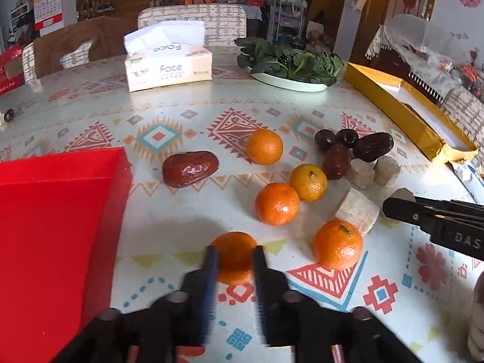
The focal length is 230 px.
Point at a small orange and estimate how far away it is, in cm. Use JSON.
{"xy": [278, 201], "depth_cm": 15.8}
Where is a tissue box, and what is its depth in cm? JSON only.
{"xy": [169, 64], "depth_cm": 29.9}
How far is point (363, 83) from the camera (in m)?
0.39
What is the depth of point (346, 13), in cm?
200.5
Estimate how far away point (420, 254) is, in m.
0.16
